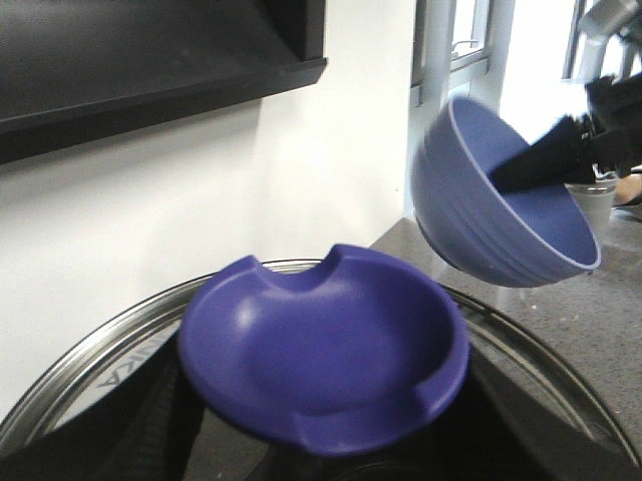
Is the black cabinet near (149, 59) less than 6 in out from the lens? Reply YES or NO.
NO
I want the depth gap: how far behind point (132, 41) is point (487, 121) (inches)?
3.4
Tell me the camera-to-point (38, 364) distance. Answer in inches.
13.8
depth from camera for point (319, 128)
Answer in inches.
23.6
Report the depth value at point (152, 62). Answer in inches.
12.6
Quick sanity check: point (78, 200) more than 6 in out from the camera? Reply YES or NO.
YES
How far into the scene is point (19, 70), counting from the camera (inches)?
10.1
